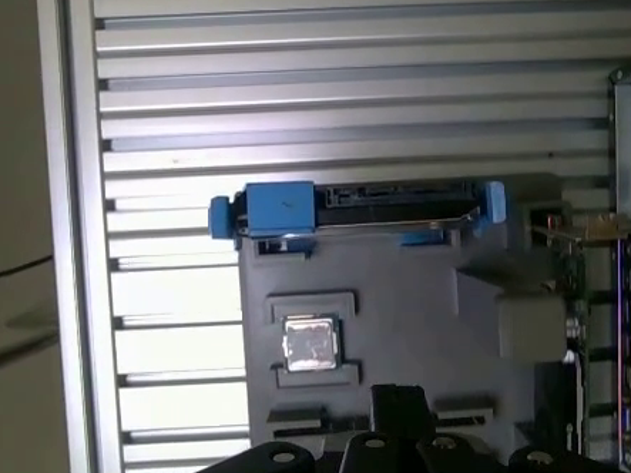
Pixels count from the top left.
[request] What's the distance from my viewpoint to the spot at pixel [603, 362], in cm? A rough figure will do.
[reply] 37 cm
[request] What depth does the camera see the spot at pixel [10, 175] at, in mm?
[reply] 1210 mm
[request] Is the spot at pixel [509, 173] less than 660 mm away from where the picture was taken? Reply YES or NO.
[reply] YES
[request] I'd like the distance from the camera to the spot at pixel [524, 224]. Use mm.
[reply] 329 mm
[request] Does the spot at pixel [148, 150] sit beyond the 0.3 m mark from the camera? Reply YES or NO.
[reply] YES
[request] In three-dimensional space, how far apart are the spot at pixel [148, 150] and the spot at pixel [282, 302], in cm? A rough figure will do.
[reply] 14 cm
